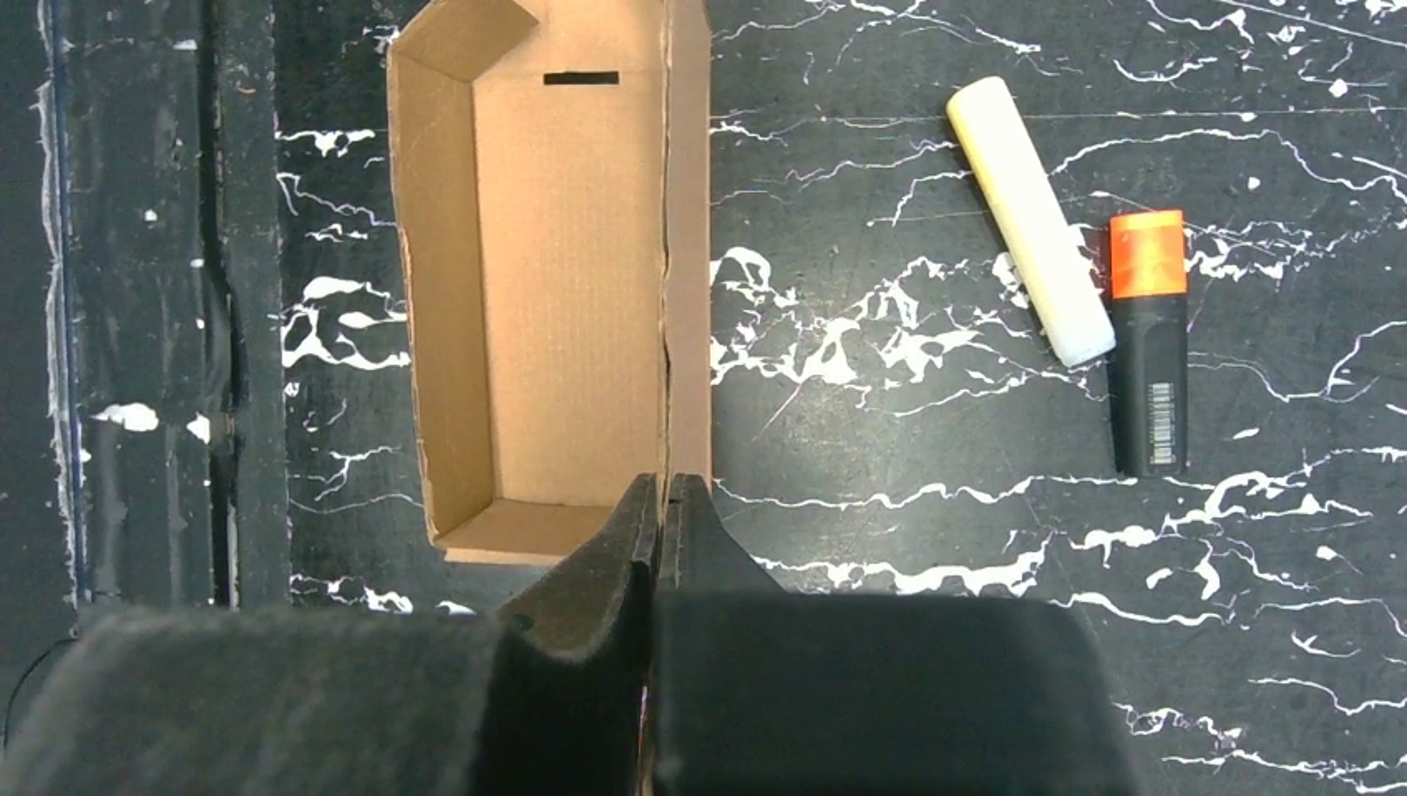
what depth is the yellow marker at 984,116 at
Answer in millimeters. Looks like 278mm.
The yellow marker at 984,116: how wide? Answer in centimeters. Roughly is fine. I'd put it at 2cm.
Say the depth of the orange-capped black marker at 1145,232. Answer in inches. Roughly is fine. It's about 11in away.
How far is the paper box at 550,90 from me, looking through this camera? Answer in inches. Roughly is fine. It's 11in away.
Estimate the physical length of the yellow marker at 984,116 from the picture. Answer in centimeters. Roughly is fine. Approximately 12cm.
